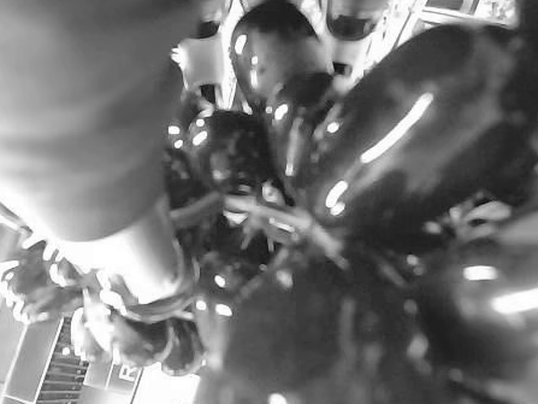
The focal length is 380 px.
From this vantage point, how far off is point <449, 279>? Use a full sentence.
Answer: The camera sees point <449, 279> at a depth of 54 millimetres.
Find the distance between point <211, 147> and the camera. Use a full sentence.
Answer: Looking through the camera, point <211, 147> is about 82 millimetres away.
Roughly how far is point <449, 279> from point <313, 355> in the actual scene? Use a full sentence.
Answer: A string stretched from point <449, 279> to point <313, 355> would measure 26 millimetres.
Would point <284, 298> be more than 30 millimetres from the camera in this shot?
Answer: yes
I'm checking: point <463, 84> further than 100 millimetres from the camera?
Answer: no
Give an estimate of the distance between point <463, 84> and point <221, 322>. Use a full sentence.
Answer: Point <463, 84> and point <221, 322> are 59 millimetres apart.
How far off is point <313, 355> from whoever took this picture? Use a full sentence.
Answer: From where the picture was taken, point <313, 355> is about 66 millimetres away.
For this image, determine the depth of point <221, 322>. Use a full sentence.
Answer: The distance between the lens and point <221, 322> is 71 millimetres.
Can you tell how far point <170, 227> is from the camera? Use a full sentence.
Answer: From the lens, point <170, 227> is about 65 millimetres away.
